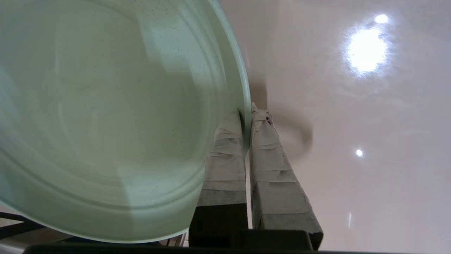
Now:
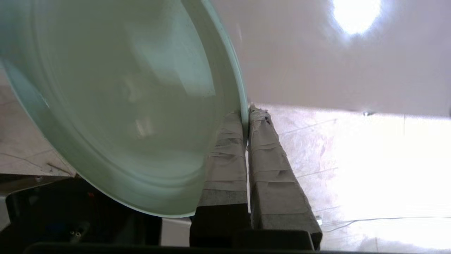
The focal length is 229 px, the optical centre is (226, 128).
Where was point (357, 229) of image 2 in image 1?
out of view
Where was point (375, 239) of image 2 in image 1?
out of view
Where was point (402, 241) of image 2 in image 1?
out of view
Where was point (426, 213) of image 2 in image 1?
out of view
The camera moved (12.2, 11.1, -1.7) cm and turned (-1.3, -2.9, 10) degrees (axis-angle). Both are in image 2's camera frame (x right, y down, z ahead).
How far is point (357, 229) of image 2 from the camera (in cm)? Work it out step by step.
Match in image 1: out of view, so can't triangulate
Depth by eye ≈ 160.8 cm
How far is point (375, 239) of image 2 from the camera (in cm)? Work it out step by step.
Match in image 1: out of view, so can't triangulate
Depth by eye ≈ 163.6 cm
